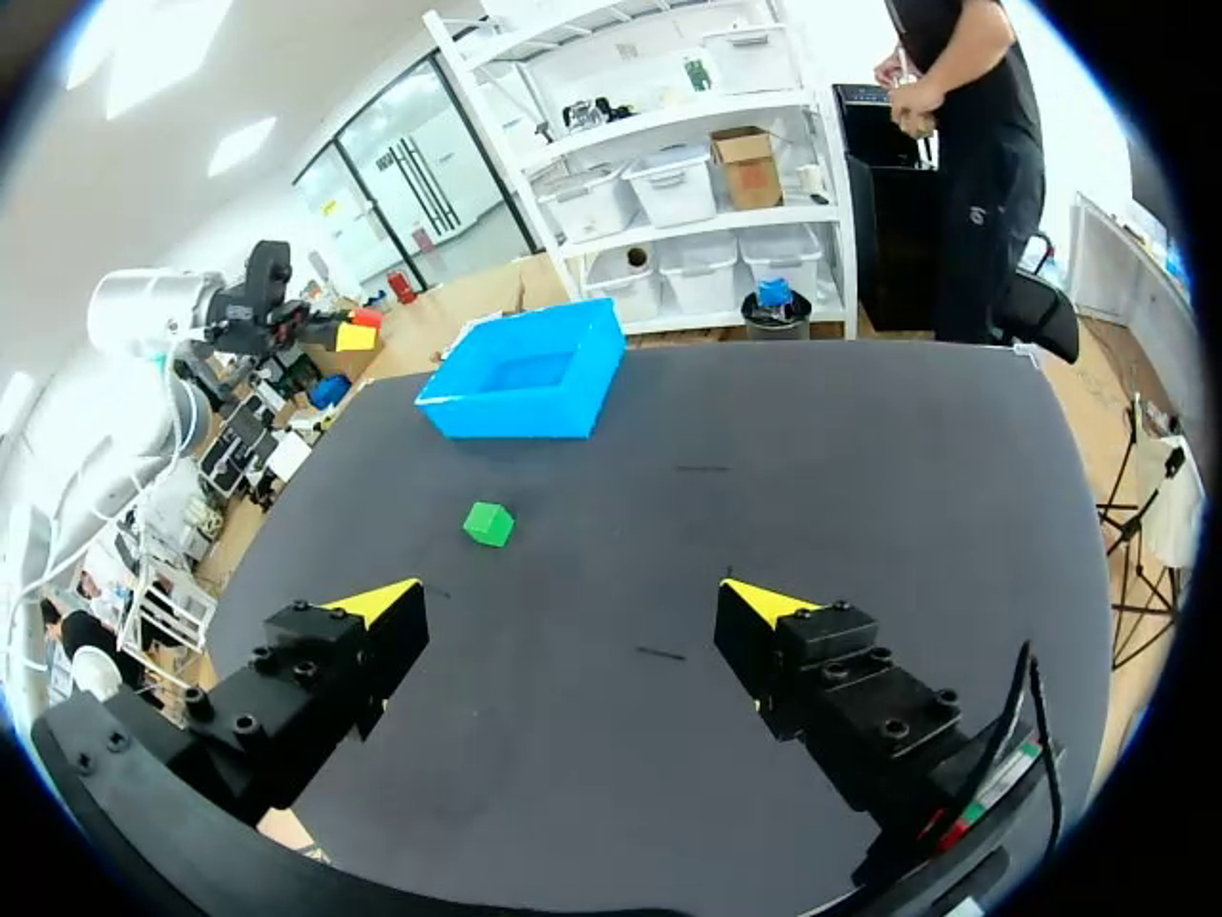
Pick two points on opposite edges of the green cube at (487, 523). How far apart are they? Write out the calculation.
True size ≈ 4.5 cm
Opposite edges: (467, 516), (512, 532)
Size in pixels = √((512 - 467)² + (532 - 516)²) = 48 px
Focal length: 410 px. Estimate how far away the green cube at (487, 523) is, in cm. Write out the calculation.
Distance from the camera = focal length · true size / size in pixels = 410 · 4.5 / 48 = 38.4 cm
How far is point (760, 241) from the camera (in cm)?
132.5
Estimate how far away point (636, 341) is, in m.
1.75
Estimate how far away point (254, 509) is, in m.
2.60
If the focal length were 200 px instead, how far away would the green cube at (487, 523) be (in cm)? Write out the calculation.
Distance from the camera = focal length · true size / size in pixels = 200 · 4.5 / 48 = 18.8 cm
